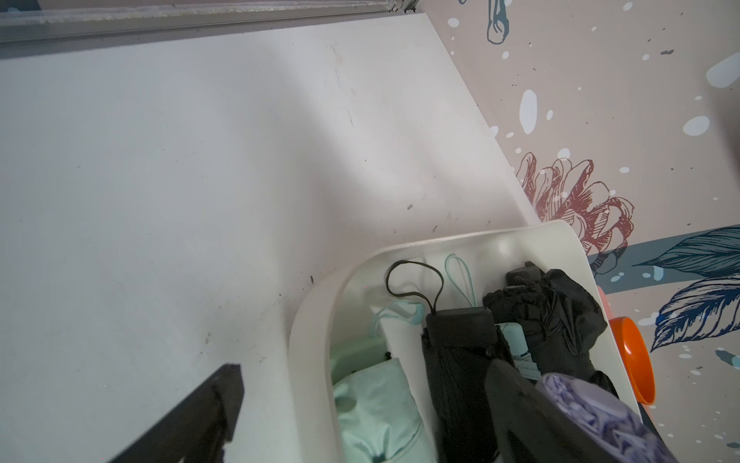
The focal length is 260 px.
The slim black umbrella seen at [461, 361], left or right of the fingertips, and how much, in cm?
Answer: Right by 7.7 cm
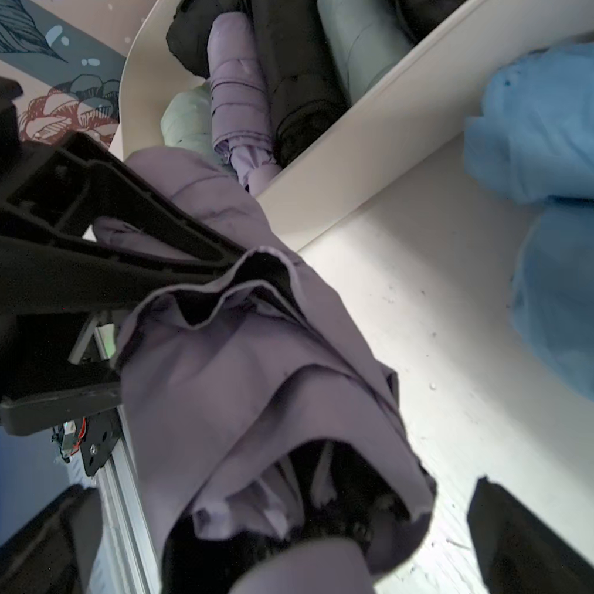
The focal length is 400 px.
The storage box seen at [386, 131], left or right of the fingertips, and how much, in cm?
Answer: Right by 4.9 cm
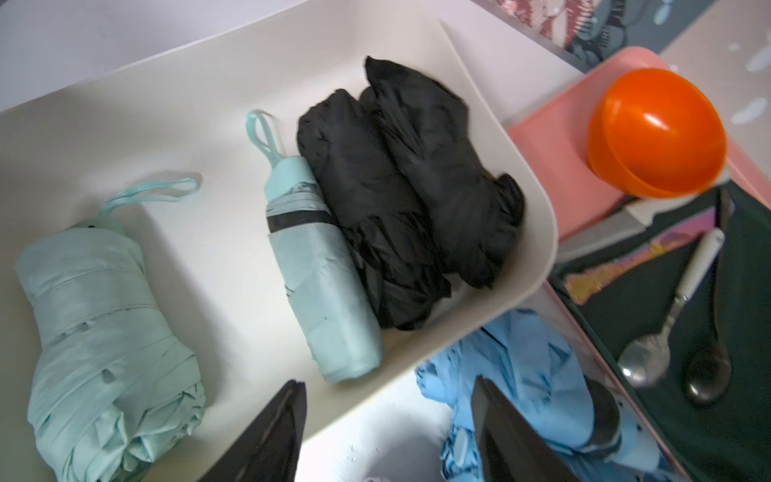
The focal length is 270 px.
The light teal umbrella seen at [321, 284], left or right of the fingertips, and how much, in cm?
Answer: Left by 4.6 cm
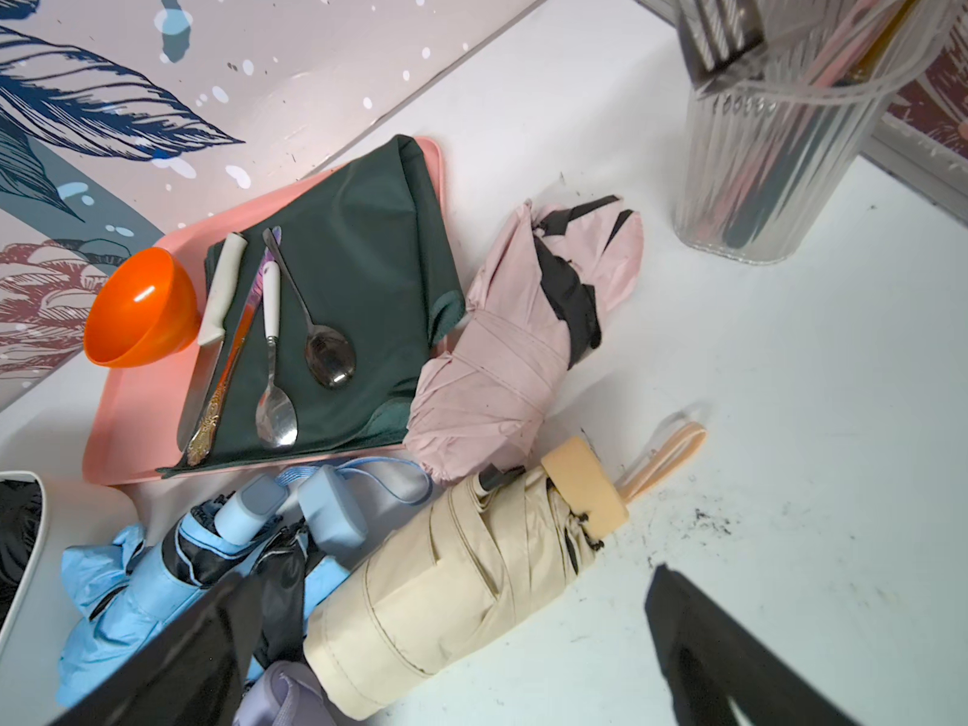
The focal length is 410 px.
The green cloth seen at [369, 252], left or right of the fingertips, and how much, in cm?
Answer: Left by 6.9 cm
